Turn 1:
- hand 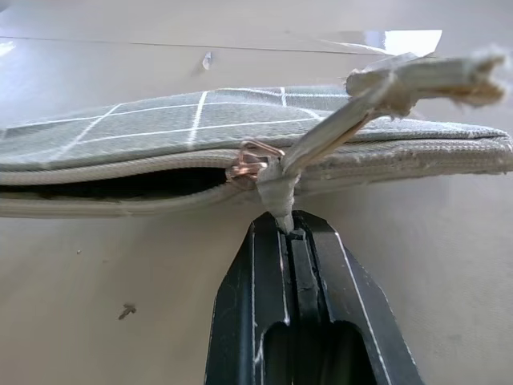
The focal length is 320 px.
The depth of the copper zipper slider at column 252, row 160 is 7.8 centimeters.
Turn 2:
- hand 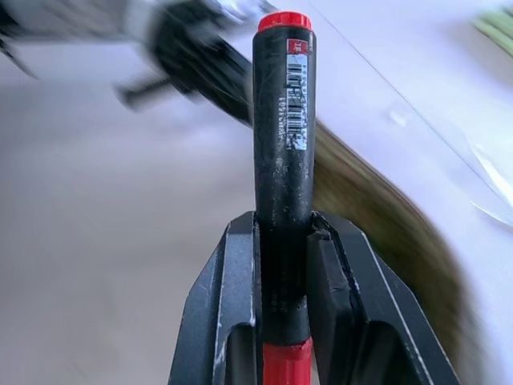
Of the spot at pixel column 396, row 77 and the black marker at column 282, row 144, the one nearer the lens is the black marker at column 282, row 144.
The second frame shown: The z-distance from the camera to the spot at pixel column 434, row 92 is 33.4 centimeters.
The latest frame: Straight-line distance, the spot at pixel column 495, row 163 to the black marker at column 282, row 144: 28.7 centimeters.
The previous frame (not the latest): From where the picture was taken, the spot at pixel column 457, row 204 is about 12.9 centimeters away.
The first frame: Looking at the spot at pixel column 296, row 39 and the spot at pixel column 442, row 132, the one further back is the spot at pixel column 296, row 39.
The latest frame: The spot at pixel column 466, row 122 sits 31.0 centimeters from the camera.
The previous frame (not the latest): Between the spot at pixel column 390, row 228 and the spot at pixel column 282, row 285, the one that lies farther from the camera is the spot at pixel column 390, row 228.
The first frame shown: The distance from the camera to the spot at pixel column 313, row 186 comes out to 8.1 centimeters.
